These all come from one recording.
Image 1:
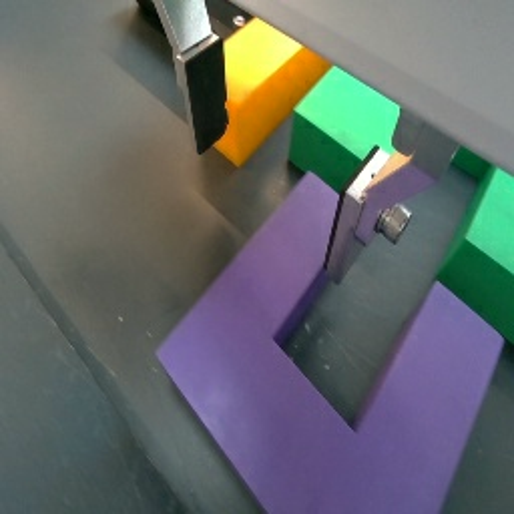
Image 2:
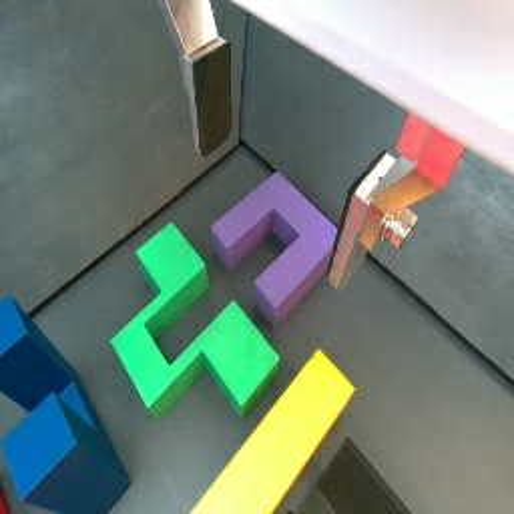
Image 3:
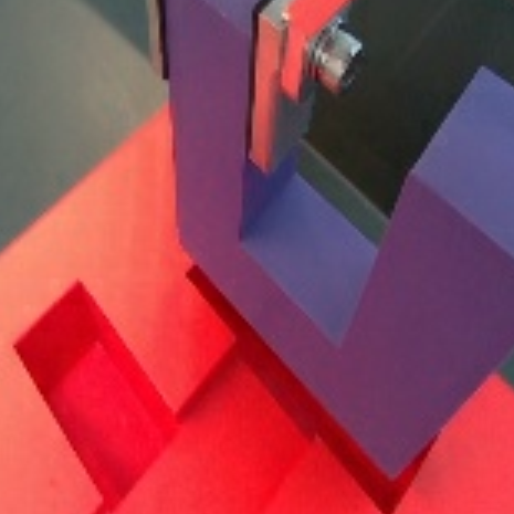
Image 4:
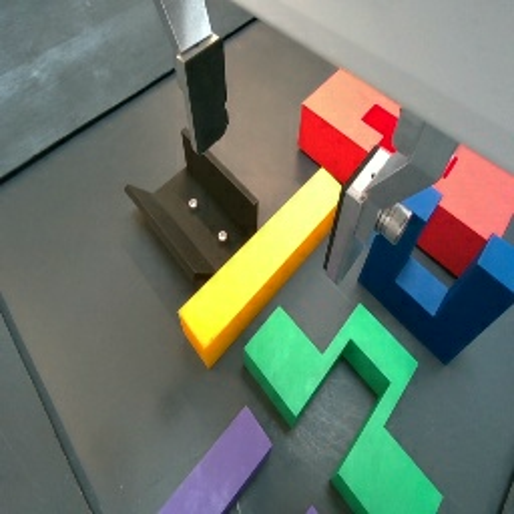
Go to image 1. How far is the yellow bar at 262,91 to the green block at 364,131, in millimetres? It comes to 60 millimeters.
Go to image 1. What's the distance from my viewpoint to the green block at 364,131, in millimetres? Close to 173 millimeters.
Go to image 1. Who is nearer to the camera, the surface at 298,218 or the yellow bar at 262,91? The surface at 298,218 is the nearer one.
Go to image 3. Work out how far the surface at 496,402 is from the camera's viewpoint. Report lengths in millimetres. Close to 210 millimeters.
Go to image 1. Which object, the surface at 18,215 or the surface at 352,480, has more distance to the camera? The surface at 18,215, it's more distant.
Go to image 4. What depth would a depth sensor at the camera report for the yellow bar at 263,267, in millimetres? About 294 millimeters.
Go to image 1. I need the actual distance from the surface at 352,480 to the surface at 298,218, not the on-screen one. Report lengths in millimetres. Close to 84 millimeters.
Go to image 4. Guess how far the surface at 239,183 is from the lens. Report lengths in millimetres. About 324 millimeters from the camera.
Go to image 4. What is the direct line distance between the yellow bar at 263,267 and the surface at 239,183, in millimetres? It's about 75 millimeters.
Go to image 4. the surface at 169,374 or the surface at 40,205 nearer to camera The surface at 169,374 is the nearer one.
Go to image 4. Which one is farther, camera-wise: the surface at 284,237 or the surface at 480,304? The farther one is the surface at 284,237.
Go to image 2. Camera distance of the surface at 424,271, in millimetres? About 315 millimeters.
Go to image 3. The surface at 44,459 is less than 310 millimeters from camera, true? yes
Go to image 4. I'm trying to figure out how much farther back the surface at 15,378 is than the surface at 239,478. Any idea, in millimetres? Close to 44 millimeters.
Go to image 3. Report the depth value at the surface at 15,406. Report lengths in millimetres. Maybe 193 millimeters.
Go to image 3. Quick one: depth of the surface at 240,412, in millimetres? Estimated at 209 millimeters.
